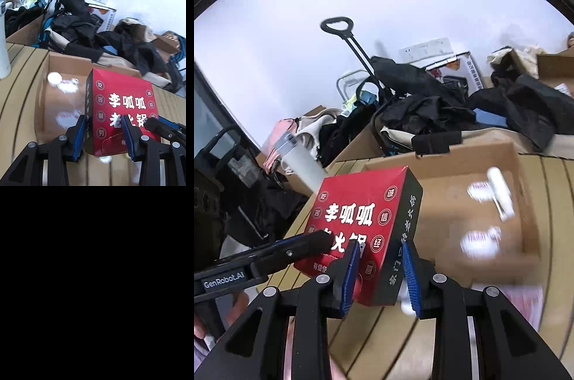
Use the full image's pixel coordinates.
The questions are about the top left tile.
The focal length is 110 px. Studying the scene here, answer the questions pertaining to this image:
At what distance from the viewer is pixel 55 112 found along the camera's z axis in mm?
249

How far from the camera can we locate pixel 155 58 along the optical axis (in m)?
0.395

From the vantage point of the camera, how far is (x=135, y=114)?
0.432 ft

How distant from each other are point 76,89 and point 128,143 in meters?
0.243

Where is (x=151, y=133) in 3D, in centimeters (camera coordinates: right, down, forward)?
(7.7, 5.5, 12.0)

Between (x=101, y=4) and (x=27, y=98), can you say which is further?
(x=101, y=4)

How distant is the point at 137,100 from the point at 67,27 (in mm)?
450

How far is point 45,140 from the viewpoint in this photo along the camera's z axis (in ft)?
0.666

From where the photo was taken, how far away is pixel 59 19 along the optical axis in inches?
15.19

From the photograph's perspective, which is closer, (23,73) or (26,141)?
(26,141)

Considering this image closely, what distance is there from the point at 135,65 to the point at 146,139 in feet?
1.401

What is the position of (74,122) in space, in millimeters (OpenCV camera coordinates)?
(-44, 72, 251)

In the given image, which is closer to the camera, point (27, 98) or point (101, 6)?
point (27, 98)

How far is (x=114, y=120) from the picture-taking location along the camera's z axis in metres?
0.119

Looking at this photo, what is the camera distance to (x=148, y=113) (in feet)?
0.451

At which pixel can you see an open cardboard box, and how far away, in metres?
(47, 101), 0.256 metres

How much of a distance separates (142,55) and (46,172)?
535 millimetres

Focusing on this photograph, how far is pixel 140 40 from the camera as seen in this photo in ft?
1.805
